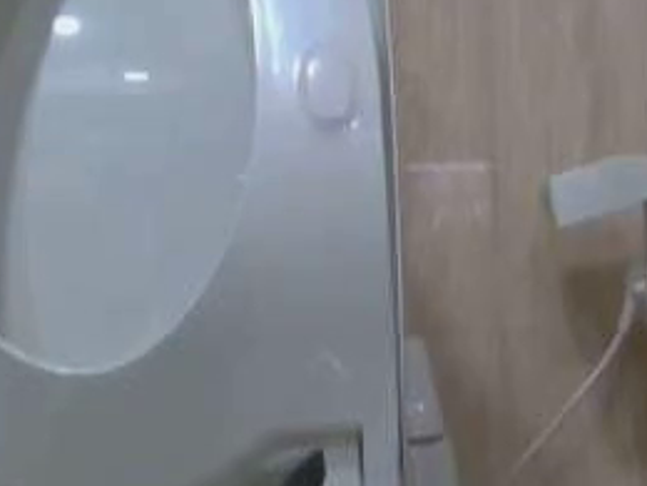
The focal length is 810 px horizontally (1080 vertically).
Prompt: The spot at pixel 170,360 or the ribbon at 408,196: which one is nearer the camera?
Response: Not in this picture.

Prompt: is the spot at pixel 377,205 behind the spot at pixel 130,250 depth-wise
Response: Nope.

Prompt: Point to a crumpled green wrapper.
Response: Crumpled green wrapper not found.

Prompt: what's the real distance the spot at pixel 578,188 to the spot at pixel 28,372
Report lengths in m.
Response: 0.462

